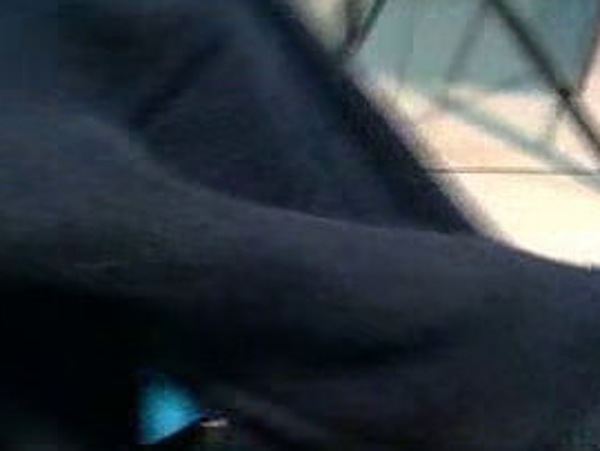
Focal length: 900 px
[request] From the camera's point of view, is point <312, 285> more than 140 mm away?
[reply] no
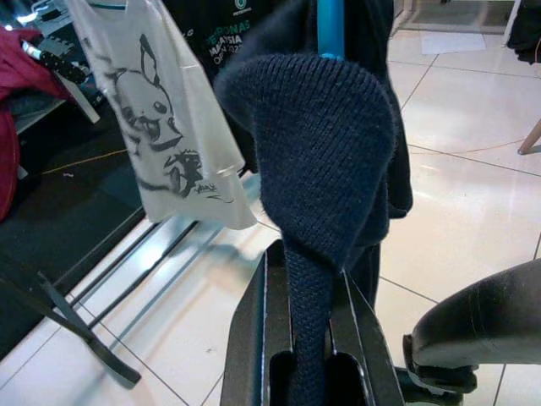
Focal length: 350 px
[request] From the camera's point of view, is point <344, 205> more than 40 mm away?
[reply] yes
